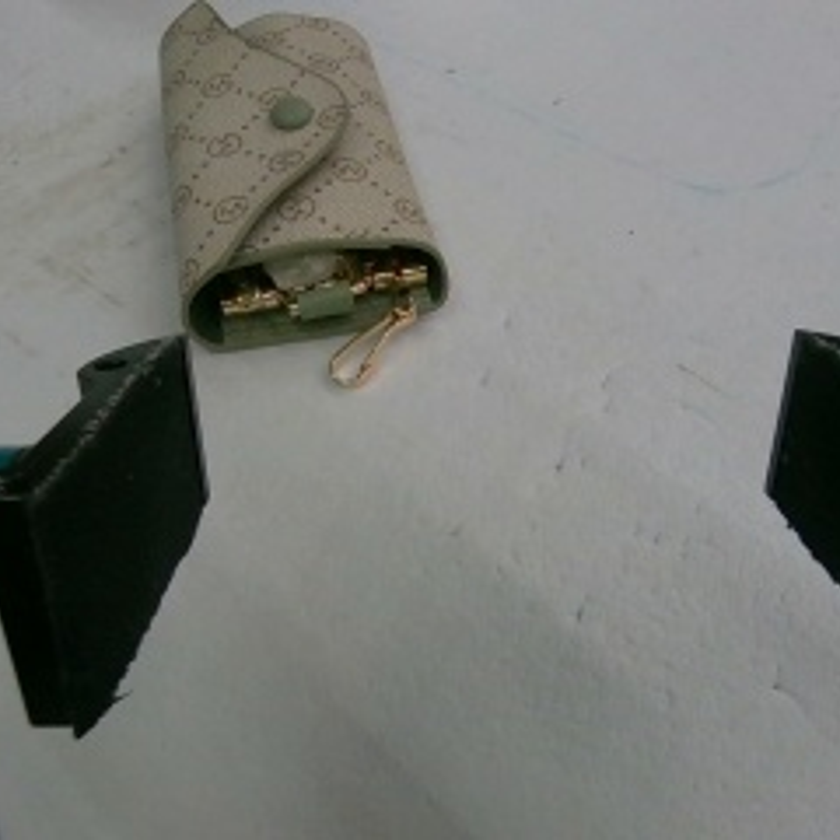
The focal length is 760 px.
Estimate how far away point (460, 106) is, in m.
0.24
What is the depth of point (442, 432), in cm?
16.9
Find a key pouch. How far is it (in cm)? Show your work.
Location: (309, 260)
Edges: (169, 186), (402, 159)
Apparent size = √((402 − 169)² + (186 − 159)²) = 235 px
Real size ≈ 5.7 cm
Depth = focal length × real size ÷ apparent size = 760 × 5.7 ÷ 235 = 18.4 cm
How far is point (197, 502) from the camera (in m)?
0.11
